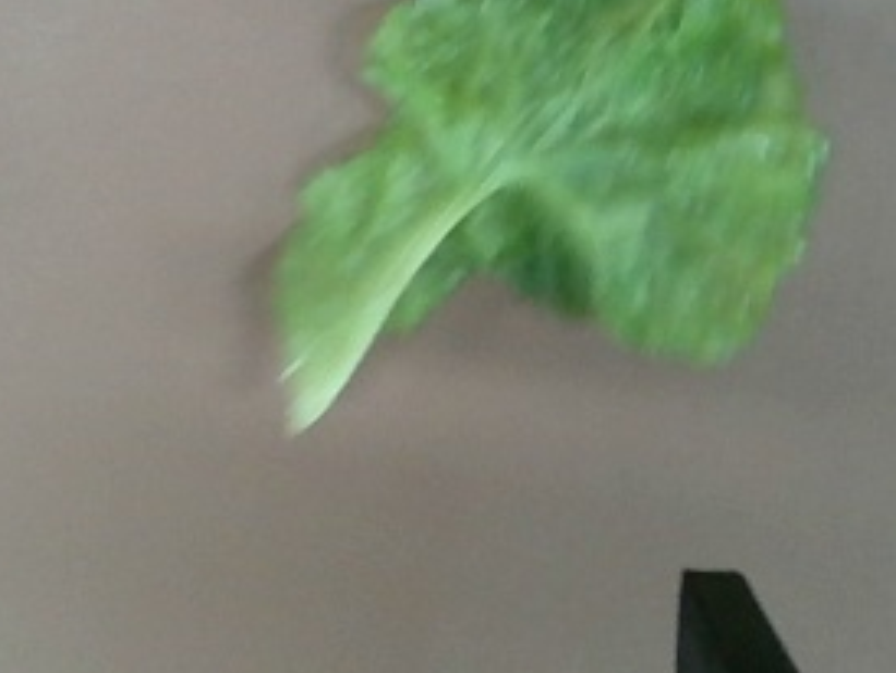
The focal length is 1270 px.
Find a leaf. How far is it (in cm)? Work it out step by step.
Position in the image: (596, 142)
Edges: (304, 194), (798, 113)
Span in pixels = sqrt((798 - 304)^2 + (194 - 113)^2) = 501 px
Actual span: about 14.2 cm
Depth = focal length * actual span / span in pixels = 1270 * 14.2 / 501 = 36.0 cm
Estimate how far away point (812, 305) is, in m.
0.38
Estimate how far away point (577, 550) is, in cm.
40.3
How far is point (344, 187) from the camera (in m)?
0.36
